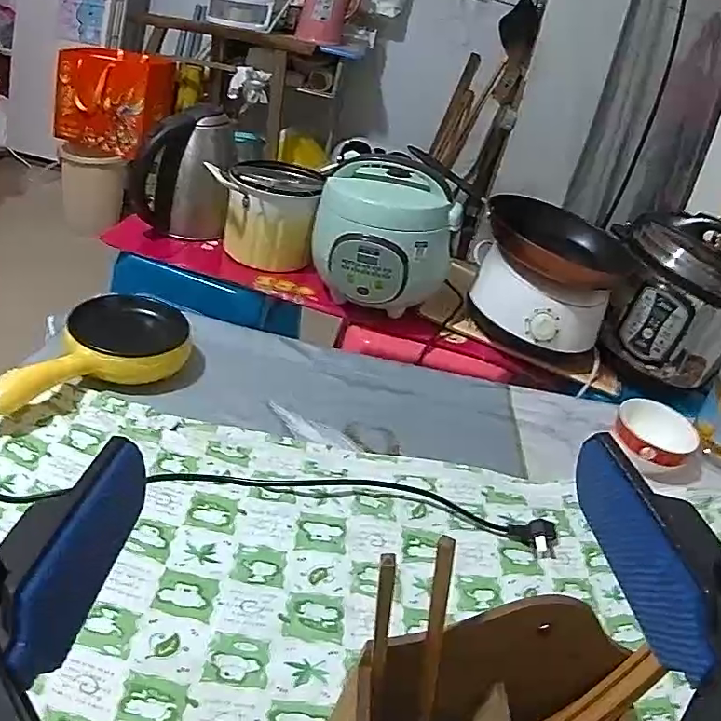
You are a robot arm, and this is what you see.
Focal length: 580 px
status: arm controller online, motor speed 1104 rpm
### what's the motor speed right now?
the motor speed is 1104 rpm.

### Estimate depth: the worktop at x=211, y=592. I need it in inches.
14.7

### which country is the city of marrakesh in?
morocco

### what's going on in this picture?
a gripper with two blue pads is over a table with a green and white patterned cloth, with pots, pans and cookers lined up behind it.

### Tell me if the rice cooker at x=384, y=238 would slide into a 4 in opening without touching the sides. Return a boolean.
false

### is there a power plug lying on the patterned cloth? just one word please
yes

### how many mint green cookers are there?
there's one mint green cooker.

